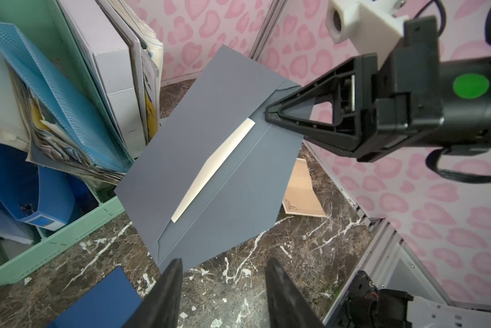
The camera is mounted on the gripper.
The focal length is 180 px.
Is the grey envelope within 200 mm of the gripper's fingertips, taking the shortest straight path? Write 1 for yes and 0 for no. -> 1
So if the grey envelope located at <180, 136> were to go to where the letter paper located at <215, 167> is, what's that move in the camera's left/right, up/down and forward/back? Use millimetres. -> Right: 39 mm, down: 32 mm, back: 22 mm
